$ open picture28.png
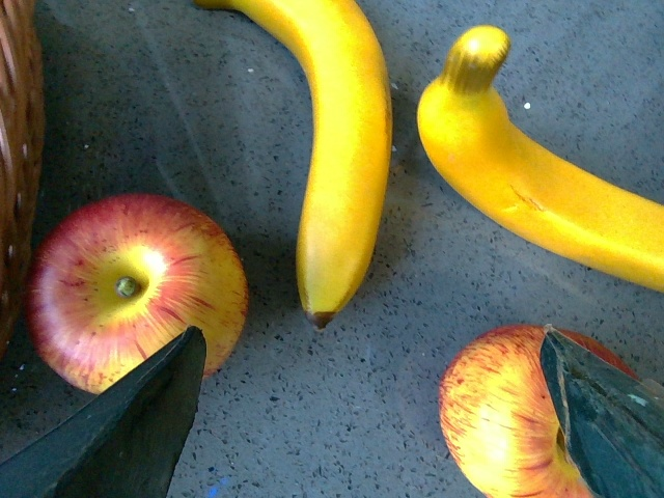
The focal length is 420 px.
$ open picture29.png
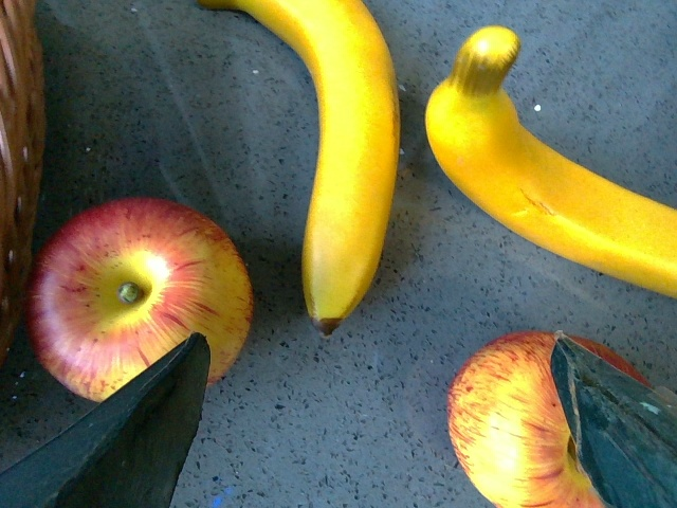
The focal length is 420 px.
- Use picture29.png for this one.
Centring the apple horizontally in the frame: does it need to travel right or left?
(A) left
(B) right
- B
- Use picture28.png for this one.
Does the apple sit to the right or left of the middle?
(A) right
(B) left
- B
